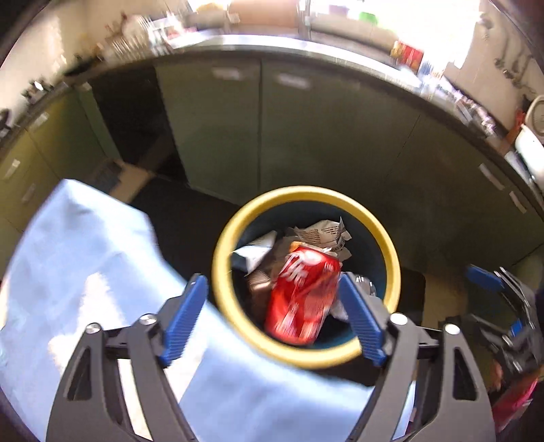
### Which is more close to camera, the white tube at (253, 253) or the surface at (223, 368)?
surface at (223, 368)

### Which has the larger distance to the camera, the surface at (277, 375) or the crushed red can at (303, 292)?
crushed red can at (303, 292)

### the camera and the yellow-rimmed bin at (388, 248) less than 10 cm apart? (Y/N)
N

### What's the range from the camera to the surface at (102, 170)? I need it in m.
1.159

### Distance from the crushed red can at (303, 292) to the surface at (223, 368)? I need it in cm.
11.9

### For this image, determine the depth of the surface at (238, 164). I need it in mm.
771

